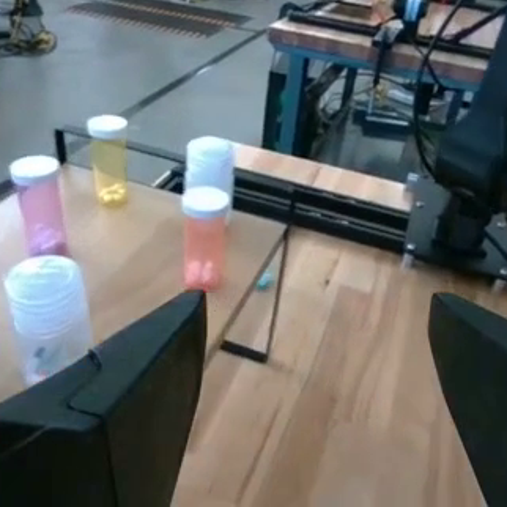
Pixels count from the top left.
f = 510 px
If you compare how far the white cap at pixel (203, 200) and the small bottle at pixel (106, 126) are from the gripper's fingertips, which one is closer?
The white cap.
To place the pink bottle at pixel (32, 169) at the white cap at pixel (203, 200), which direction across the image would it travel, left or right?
Right.
